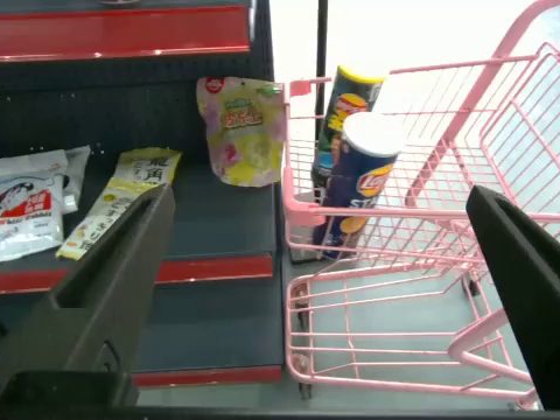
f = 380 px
I'd like to know the distance between the point at (202, 300) and the point at (33, 230).
(A) 9.6 inches (B) 18.0 inches

(B)

I'd like to know the distance between the point at (356, 110) and the point at (210, 328).
(A) 91.6 inches (B) 27.1 inches (C) 168.3 inches (D) 49.8 inches

(B)

I'd like to know the distance between the point at (217, 300) and the point at (340, 343).
(A) 27.8 inches (B) 14.3 inches

(B)

Estimate the camera's range to the point at (356, 110).
(A) 9.6 inches (B) 20.4 inches (C) 4.6 inches

(B)

What's the distance from my viewpoint to the point at (319, 244)?
(A) 20.5 inches (B) 4.9 inches (C) 7.9 inches (D) 12.7 inches

(A)

Looking at this photo, what's the depth of the point at (217, 300)?
(A) 156.6 inches (B) 40.1 inches (C) 79.2 inches

(B)

please estimate depth for the point at (202, 300)
(A) 40.2 inches (B) 64.8 inches (C) 24.9 inches

(A)

How far away from the viewer does the point at (210, 328) sit?
(A) 77.3 inches (B) 156.1 inches (C) 38.2 inches

(C)

